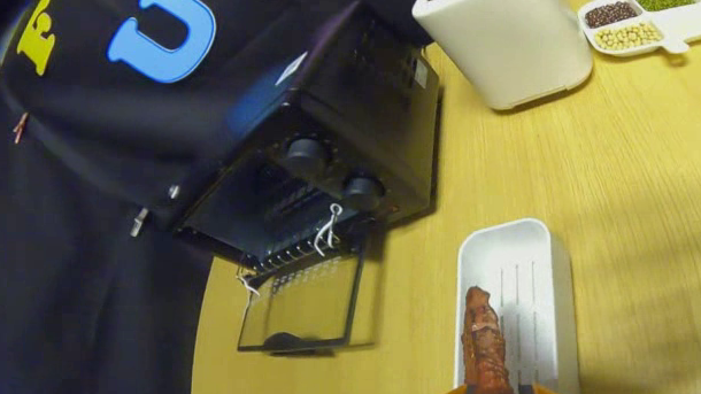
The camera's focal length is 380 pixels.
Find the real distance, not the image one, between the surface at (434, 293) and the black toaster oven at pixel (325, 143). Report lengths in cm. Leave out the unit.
17.3
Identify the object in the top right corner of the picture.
It is a white divided dish holding small beans or beads.
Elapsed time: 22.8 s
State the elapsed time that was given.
The elapsed time is 22.8 s.
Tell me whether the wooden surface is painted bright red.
No, it isn't.
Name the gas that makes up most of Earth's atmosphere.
Nitrogen
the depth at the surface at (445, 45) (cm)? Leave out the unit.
31.5
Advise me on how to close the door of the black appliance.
Lift it gently by its handle.
